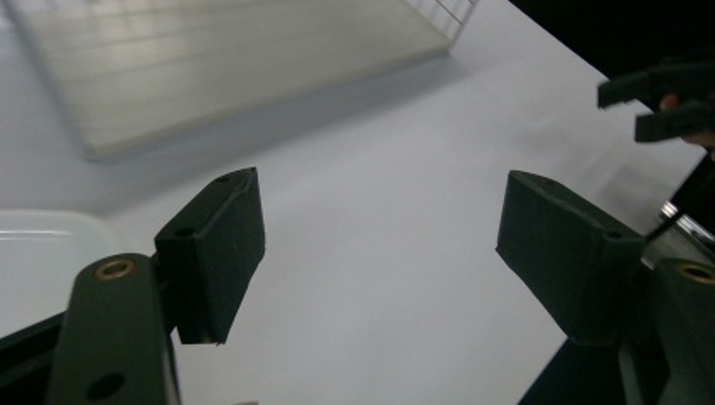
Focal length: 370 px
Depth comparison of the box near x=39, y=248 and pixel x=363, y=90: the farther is pixel x=363, y=90.
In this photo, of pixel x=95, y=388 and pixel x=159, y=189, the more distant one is pixel x=159, y=189.
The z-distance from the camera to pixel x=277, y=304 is 23 cm.
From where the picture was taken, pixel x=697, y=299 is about 6 cm away.
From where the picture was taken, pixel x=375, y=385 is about 22 cm away.
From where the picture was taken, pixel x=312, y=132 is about 32 cm away.
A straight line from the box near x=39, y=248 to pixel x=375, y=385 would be 21 cm long.
